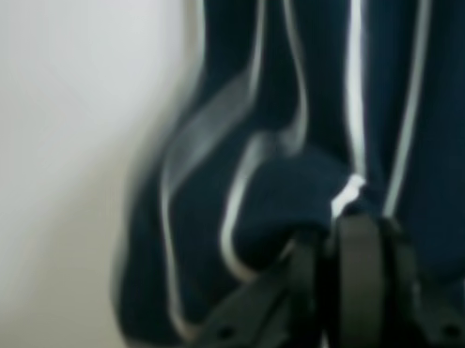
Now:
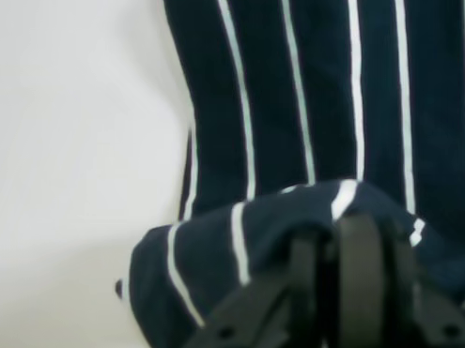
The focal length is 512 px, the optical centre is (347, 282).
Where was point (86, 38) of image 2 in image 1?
out of view
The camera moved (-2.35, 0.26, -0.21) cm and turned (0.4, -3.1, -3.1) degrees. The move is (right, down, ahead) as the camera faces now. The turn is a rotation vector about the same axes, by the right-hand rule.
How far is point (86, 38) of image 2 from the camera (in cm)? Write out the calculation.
Match in image 1: out of view, so can't triangulate
Depth ≈ 25.8 cm
